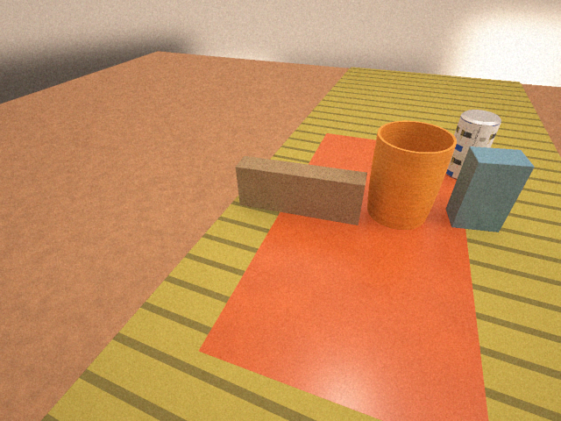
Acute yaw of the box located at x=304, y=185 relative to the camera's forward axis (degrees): 72 degrees
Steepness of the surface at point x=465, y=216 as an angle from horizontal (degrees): 90 degrees
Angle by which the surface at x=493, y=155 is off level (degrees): 0 degrees
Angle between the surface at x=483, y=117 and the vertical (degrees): 90 degrees
